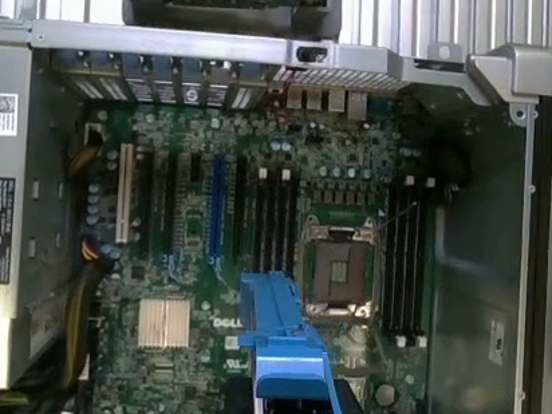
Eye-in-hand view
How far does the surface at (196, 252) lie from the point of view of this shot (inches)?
Its depth is about 18.8 inches.
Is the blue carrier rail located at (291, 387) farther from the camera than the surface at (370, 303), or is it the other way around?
It would be the surface at (370, 303).
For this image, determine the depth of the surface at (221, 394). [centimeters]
Estimated at 48.6 centimeters.
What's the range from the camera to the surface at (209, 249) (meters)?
That's 0.478 meters.
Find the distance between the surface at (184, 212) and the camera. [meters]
The depth is 0.474 meters.
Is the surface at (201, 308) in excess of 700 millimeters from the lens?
no
